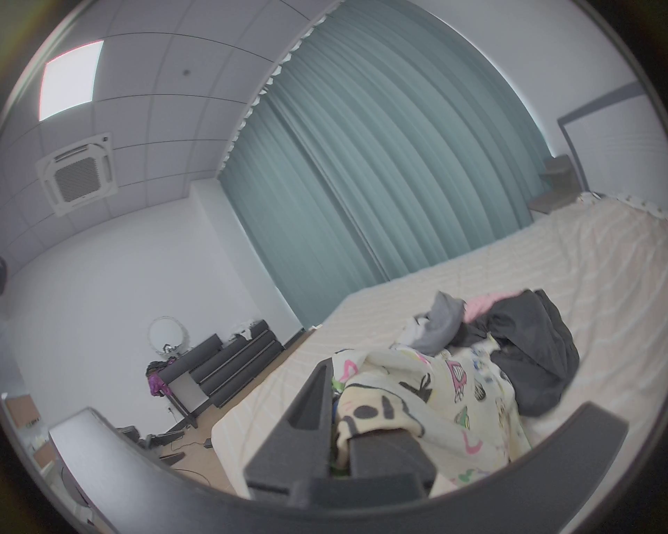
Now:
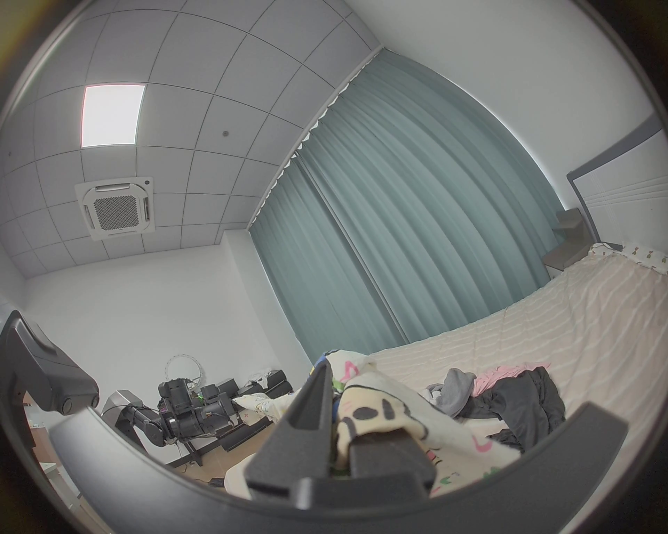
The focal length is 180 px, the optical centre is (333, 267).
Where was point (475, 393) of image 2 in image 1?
[467, 319]
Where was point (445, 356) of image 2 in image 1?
[428, 289]
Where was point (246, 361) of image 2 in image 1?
[227, 315]
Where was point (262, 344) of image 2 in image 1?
[242, 295]
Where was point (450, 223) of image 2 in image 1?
[433, 156]
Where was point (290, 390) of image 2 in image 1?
[274, 339]
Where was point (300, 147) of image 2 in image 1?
[269, 82]
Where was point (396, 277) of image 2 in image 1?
[376, 213]
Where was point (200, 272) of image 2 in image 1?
[171, 229]
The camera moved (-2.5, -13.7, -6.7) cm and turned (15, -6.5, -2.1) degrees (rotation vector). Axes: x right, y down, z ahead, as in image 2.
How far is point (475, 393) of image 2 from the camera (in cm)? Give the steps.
Match in image 1: (467, 319)
Lens distortion: too large to triangulate
Depth ≈ 41.4 cm
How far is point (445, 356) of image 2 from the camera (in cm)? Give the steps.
Match in image 1: (428, 289)
Lens distortion: too large to triangulate
Depth ≈ 83.8 cm
